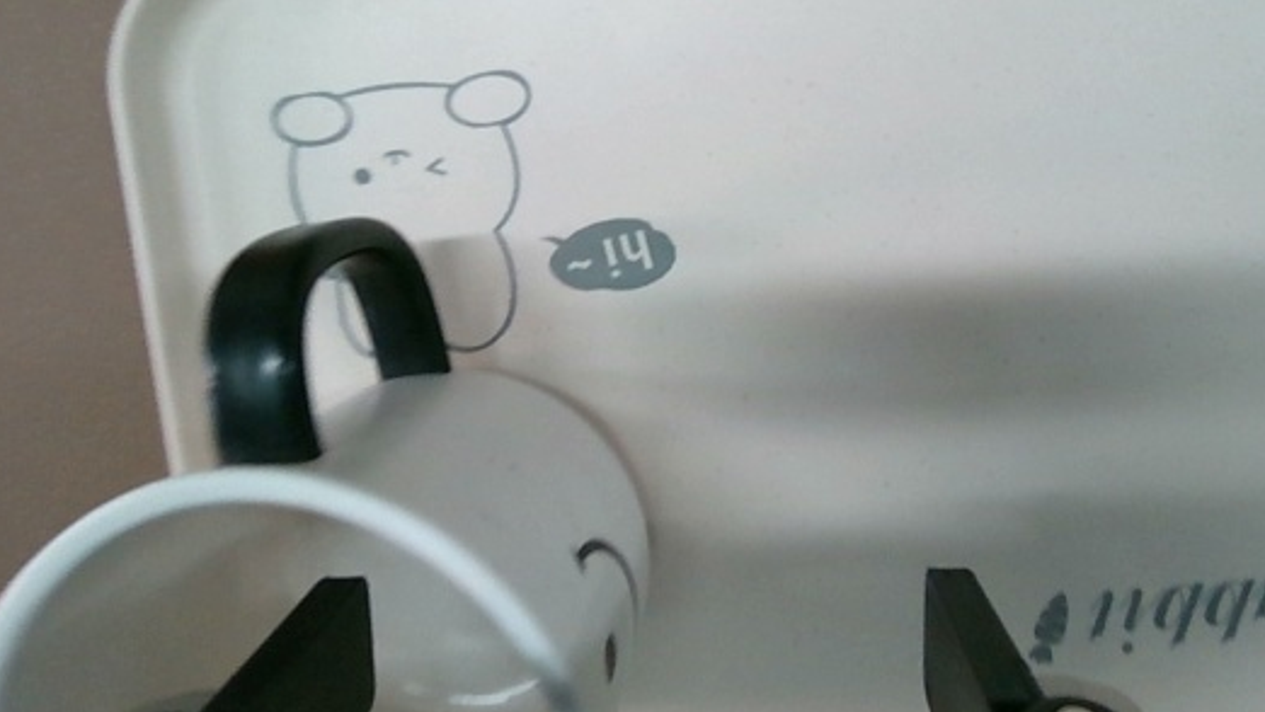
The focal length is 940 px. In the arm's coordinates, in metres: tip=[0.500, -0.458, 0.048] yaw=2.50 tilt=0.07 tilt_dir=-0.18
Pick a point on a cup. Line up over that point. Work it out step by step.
Cup: at (459, 490)
Going straight down, the gripper lands at: (682, 484)
Offset right in the picture ≈ -0.027 m
Offset up in the picture ≈ 0.026 m
Picture right, in the arm's axes = (cos(yaw), sin(yaw)) = (cos(2.50), sin(2.50)) = (-0.801, 0.598)
Picture up, in the arm's axes = (-sin(yaw), cos(yaw)) = (-0.598, -0.801)
Move = offset right · picture right + offset up · picture up = -0.027 · (-0.801, 0.598) + 0.026 · (-0.598, -0.801) = (0.006, -0.037) m
New position = tip + move = (0.500, -0.458) + (0.006, -0.037) = (0.506, -0.495) m
Distance to move = √(0.006² + (-0.037)²) = 0.037 m
Lined up before the move (within 0.02 m)? 0.037 ≥ 0.02, so no
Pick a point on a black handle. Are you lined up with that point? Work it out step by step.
Black handle: at (260, 405)
Going straight down, the gripper lands at: (682, 484)
Offset right in the picture ≈ -0.056 m
Offset up in the picture ≈ 0.040 m
Picture right, in the arm's axes = (cos(yaw), sin(yaw)) = (cos(2.50), sin(2.50)) = (-0.801, 0.598)
Picture up, in the arm's axes = (-sin(yaw), cos(yaw)) = (-0.598, -0.801)
Move = offset right · picture right + offset up · picture up = -0.056 · (-0.801, 0.598) + 0.040 · (-0.598, -0.801) = (0.021, -0.066) m
New position = tip + move = (0.500, -0.458) + (0.021, -0.066) = (0.521, -0.524) m
Distance to move = √(0.021² + (-0.066)²) = 0.069 m
Lined up (within 0.02 m)? 0.069 ≥ 0.02, so no
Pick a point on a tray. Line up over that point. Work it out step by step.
Tray: at (987, 199)
Going straight down, the gripper lands at: (682, 484)
Offset right in the picture ≈ 0.069 m
Offset up in the picture ≈ 0.064 m
Picture right, in the arm's axes = (cos(yaw), sin(yaw)) = (cos(2.50), sin(2.50)) = (-0.801, 0.598)
Picture up, in the arm's axes = (-sin(yaw), cos(yaw)) = (-0.598, -0.801)
Move = offset right · picture right + offset up · picture up = 0.069 · (-0.801, 0.598) + 0.064 · (-0.598, -0.801) = (-0.094, -0.010) m
New position = tip + move = (0.500, -0.458) + (-0.094, -0.010) = (0.406, -0.468) m
Distance to move = √((-0.094)² + (-0.010)²) = 0.095 m
Lined up before the move (within 0.02 m)? 0.095 ≥ 0.02, so no
